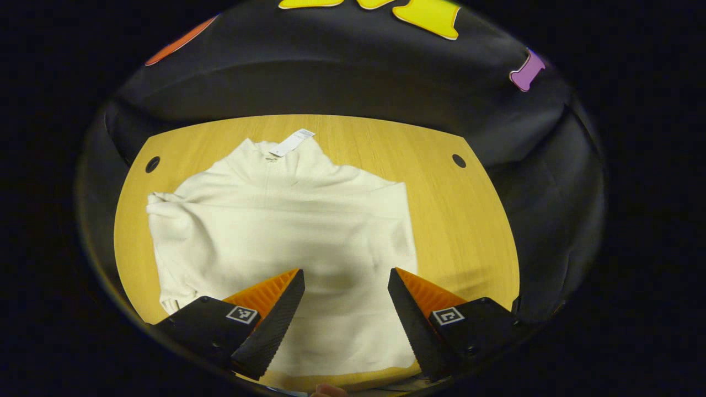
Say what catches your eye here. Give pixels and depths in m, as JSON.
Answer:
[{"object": "paper tag", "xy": [292, 142], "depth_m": 0.277}]

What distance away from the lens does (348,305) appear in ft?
0.617

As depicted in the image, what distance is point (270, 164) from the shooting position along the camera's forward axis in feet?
0.817

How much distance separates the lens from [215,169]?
0.719 feet

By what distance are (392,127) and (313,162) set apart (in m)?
0.217

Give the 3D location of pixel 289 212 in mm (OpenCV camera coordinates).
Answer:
(-83, 17, 225)

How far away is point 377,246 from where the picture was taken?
0.758ft

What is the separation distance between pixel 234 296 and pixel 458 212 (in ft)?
1.191

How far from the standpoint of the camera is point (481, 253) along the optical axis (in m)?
0.272

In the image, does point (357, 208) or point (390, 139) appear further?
point (390, 139)

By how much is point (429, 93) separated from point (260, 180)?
0.369m

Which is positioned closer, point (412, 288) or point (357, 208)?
point (412, 288)

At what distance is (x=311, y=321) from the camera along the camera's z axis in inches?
6.66

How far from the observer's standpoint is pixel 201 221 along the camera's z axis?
185 millimetres

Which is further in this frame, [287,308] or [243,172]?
[243,172]

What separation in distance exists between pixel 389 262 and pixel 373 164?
7.32 inches

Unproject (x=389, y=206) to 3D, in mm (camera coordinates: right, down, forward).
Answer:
(57, 9, 262)

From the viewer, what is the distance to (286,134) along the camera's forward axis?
29.2cm
